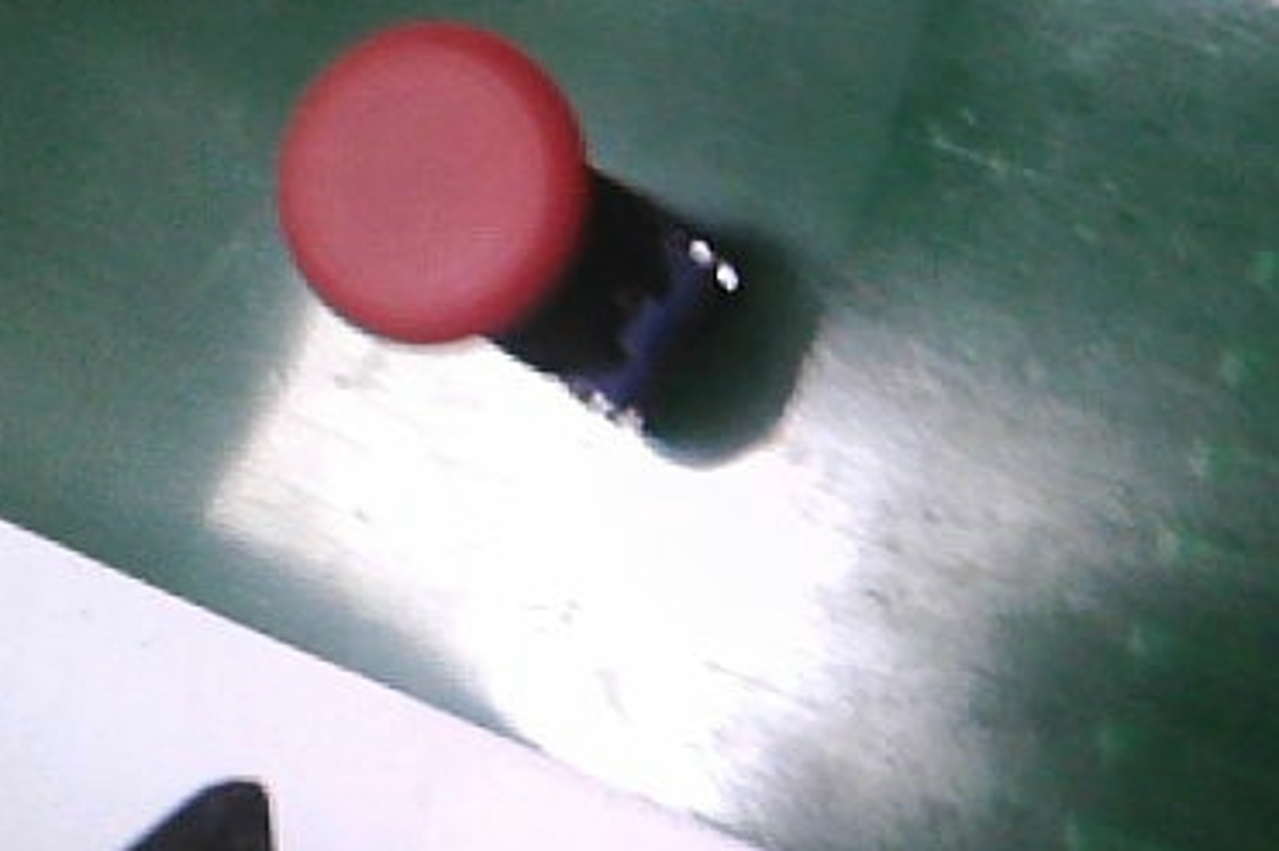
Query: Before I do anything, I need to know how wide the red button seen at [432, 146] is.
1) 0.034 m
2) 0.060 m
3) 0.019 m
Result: 1)
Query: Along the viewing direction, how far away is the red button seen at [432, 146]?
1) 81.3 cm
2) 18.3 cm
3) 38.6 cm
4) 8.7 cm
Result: 2)
